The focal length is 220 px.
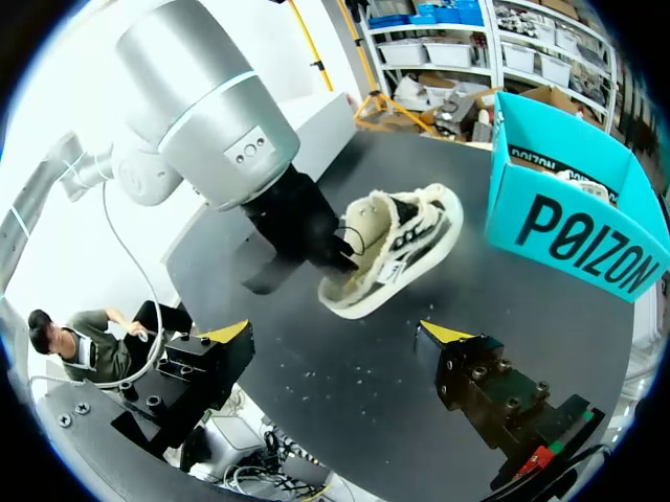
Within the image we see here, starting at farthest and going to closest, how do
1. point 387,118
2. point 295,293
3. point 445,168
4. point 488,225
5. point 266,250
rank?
point 387,118
point 445,168
point 295,293
point 488,225
point 266,250

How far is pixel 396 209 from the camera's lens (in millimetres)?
241

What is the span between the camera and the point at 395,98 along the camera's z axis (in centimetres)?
210.9

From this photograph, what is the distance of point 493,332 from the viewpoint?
22.3 cm

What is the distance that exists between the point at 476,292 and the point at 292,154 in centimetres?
28.6

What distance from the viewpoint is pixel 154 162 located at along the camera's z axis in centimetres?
12.0

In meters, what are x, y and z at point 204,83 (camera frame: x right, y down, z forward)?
(-0.080, -0.101, 0.088)

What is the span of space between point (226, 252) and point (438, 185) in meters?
0.470

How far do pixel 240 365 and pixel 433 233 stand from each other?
0.273 m

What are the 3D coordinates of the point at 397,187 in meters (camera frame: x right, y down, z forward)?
(0.122, -0.123, 0.421)

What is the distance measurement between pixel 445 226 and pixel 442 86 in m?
2.201

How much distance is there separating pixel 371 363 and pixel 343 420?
9.0 cm

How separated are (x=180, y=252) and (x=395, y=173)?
66.8 cm

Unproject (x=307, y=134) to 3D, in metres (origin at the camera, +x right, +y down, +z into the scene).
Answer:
(-0.065, -0.257, 0.446)

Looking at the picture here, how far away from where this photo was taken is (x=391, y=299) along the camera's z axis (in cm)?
30.3

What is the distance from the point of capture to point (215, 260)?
49.1 cm

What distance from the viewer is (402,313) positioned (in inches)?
11.26

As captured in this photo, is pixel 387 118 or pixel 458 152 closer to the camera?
pixel 458 152

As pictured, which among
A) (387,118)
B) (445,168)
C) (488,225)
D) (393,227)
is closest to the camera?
(393,227)

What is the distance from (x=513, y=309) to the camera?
0.225 m

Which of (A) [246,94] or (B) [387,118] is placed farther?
(B) [387,118]

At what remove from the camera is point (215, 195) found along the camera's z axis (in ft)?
0.461
